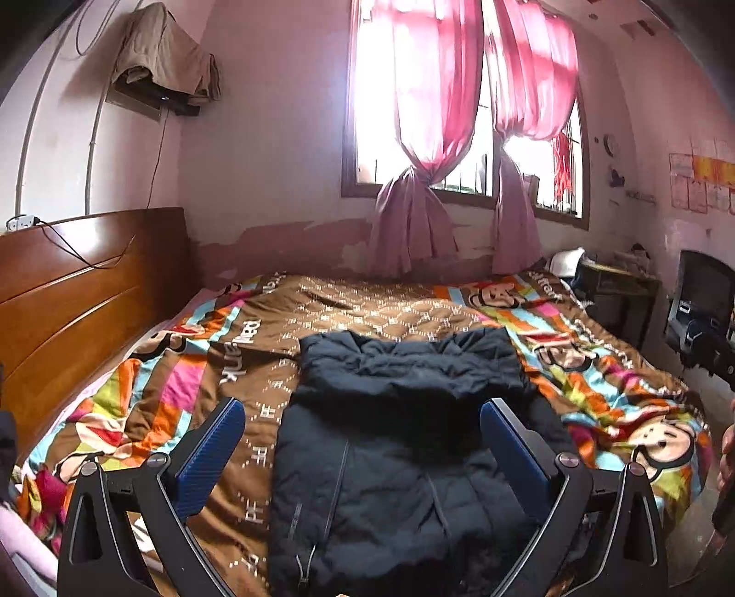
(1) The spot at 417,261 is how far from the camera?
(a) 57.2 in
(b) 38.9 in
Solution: a
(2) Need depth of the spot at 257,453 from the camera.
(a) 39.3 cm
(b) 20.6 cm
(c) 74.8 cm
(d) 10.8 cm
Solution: a
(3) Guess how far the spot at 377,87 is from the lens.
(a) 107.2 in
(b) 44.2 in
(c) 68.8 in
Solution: b
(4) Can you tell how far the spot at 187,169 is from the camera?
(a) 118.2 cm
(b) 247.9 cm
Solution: a
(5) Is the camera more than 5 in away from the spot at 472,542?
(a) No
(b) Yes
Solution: b
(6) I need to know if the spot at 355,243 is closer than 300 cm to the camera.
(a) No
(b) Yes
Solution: b
